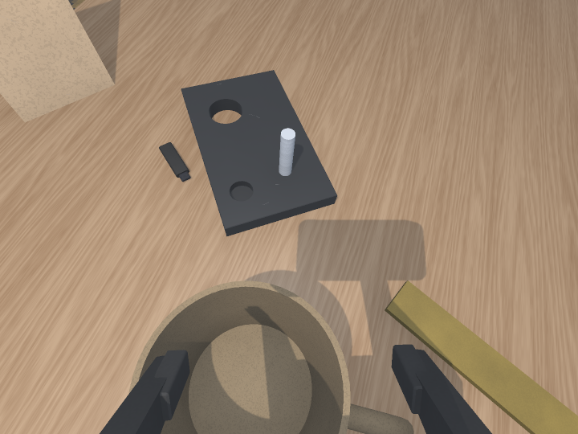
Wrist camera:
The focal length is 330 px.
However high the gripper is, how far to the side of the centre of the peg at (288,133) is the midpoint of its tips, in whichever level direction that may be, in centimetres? 15.6 centimetres
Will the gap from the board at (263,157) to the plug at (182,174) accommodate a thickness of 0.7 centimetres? yes
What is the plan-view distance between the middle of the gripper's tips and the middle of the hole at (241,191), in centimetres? 13.8 centimetres
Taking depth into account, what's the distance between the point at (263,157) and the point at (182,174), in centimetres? 7.2 centimetres
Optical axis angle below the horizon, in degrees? 62°
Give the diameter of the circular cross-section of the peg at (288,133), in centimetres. 1.1 centimetres
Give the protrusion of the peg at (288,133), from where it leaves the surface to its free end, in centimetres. 4.6 centimetres
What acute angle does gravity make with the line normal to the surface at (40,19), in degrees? 74°
